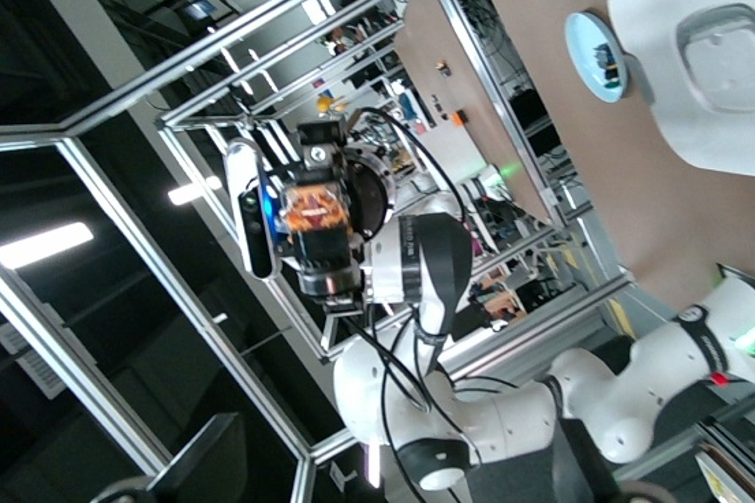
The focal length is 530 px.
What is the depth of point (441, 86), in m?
3.064
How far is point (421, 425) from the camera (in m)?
0.735
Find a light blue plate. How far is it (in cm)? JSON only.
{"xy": [591, 43], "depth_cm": 99.8}
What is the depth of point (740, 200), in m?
0.833
